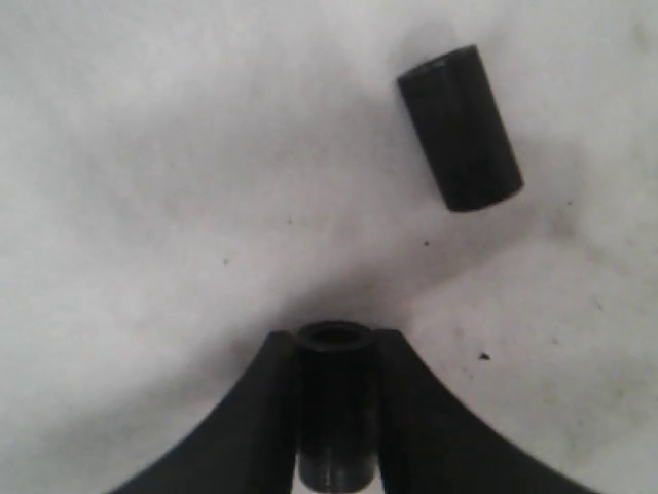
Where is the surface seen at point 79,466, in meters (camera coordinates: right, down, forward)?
(-0.057, 0.055, 0.118)

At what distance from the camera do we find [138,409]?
0.387 feet

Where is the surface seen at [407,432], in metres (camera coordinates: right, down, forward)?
(0.012, 0.031, 0.076)

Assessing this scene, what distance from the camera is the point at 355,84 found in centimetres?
11.6

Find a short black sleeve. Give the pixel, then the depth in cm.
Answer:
(334,413), 10.5 cm

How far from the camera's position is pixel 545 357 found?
14.2cm

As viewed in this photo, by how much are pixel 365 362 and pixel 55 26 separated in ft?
0.298

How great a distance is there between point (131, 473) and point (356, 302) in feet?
0.218

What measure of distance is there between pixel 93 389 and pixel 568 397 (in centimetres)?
12.6

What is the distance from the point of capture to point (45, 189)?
4.12 inches

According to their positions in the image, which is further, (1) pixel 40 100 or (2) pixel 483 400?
(2) pixel 483 400

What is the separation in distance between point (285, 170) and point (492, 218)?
5.5cm

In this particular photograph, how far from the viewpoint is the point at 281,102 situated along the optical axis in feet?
0.369

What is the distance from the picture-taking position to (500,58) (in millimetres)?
123

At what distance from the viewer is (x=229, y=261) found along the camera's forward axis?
0.117m

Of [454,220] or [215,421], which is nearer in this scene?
[215,421]

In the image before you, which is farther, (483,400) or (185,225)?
(483,400)

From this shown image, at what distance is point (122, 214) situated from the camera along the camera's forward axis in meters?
0.109
